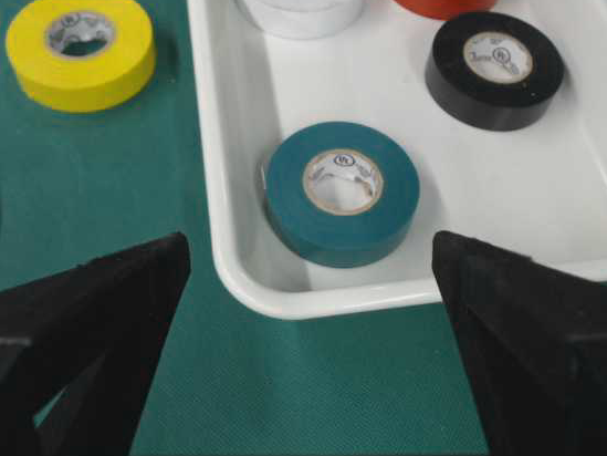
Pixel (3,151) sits 35.7 centimetres from the camera.
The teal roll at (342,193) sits 34.9 centimetres from the camera.
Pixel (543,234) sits 34.5 centimetres from the camera.
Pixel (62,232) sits 33.4 centimetres from the camera.
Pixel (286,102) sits 38.0 centimetres from the camera.
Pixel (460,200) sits 35.2 centimetres from the camera.
